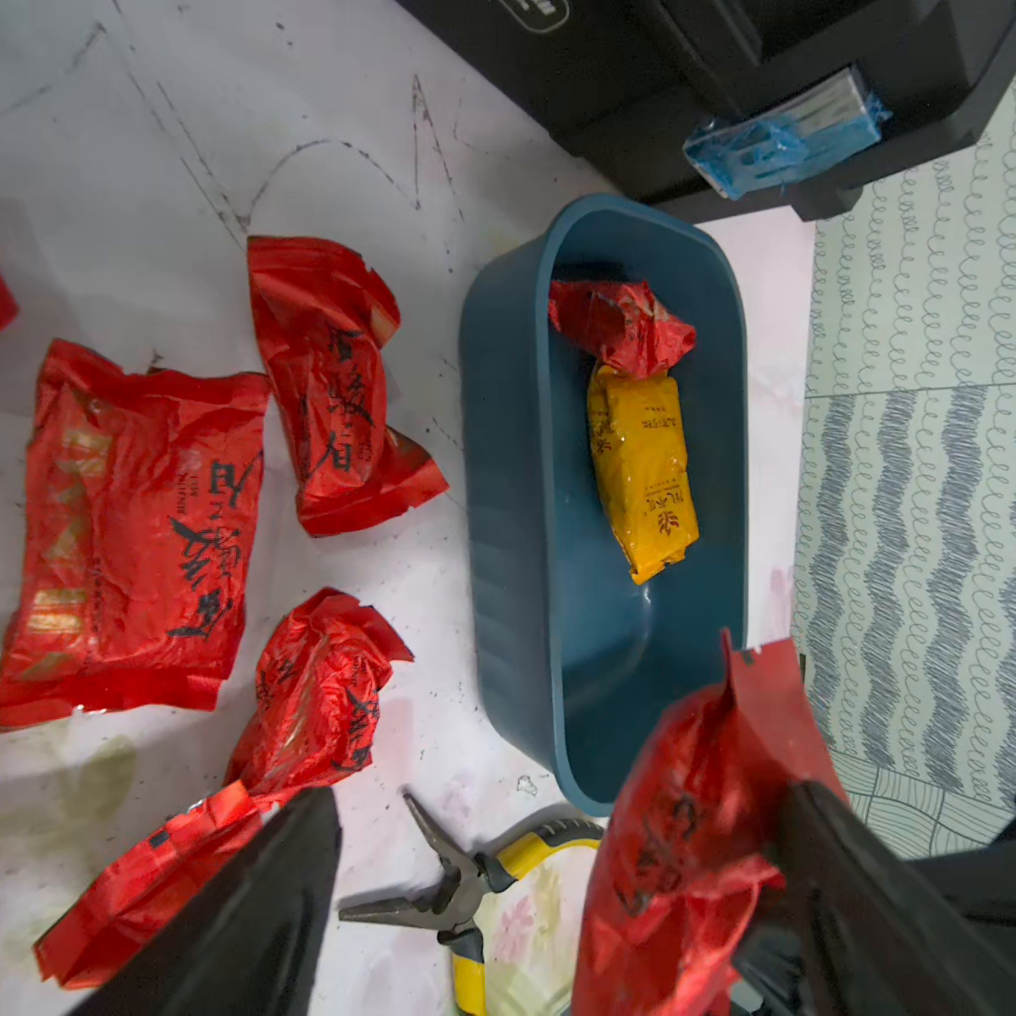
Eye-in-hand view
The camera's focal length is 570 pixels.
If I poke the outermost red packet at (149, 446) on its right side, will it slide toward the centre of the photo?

No

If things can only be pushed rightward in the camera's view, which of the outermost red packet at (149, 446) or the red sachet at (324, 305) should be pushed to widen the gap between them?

The red sachet

